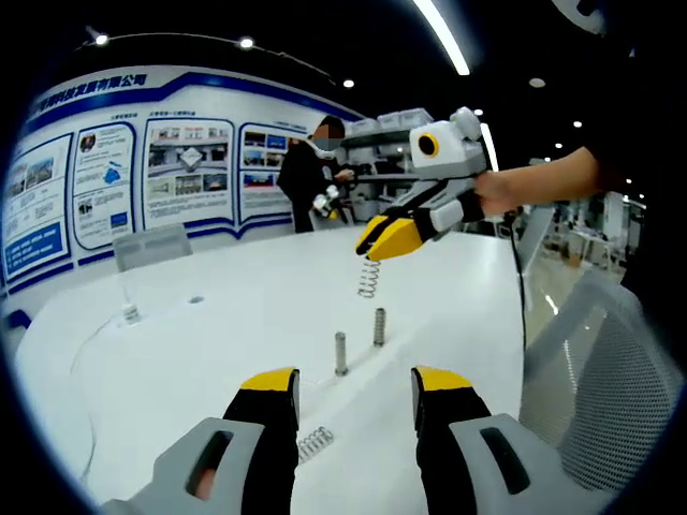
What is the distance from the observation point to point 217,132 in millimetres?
1667

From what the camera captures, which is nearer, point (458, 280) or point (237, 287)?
point (237, 287)

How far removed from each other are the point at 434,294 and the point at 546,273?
3550 millimetres

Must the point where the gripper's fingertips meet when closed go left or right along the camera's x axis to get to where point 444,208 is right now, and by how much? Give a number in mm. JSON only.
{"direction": "right", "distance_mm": 80}

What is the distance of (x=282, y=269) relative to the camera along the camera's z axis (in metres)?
0.664

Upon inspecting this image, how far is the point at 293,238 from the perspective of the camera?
47.21 inches

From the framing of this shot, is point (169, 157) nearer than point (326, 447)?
No

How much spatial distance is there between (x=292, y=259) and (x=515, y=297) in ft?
2.329

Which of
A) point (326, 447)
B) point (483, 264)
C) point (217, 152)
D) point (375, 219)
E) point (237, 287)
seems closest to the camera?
point (326, 447)

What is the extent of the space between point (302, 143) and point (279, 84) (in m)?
1.388

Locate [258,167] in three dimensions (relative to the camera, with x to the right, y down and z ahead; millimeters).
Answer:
(-1001, -1021, 2148)

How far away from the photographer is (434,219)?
19.2 centimetres

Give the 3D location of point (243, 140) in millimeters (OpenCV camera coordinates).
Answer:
(-1120, -1273, 1914)

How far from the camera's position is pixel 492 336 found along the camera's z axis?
0.315m

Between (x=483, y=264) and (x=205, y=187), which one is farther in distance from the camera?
(x=205, y=187)

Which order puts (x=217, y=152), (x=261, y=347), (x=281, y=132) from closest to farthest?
(x=261, y=347) → (x=217, y=152) → (x=281, y=132)

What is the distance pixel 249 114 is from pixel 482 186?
254.8 cm

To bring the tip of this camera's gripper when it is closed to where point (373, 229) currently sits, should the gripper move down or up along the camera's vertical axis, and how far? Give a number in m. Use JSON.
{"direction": "up", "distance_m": 0.091}

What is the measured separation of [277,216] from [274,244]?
1564 millimetres

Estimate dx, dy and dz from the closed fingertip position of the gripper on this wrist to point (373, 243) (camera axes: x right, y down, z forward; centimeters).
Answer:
(1.7, -7.7, 9.9)

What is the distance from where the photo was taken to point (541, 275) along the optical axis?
2.518 m

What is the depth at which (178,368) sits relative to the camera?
0.222m

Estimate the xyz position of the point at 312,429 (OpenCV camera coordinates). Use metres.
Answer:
(-0.037, 0.161, 0.175)

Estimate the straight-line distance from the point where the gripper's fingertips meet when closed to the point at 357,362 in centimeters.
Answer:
18.1

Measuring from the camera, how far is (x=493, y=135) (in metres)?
3.483

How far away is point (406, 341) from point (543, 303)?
7.628ft

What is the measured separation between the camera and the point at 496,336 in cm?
31.3
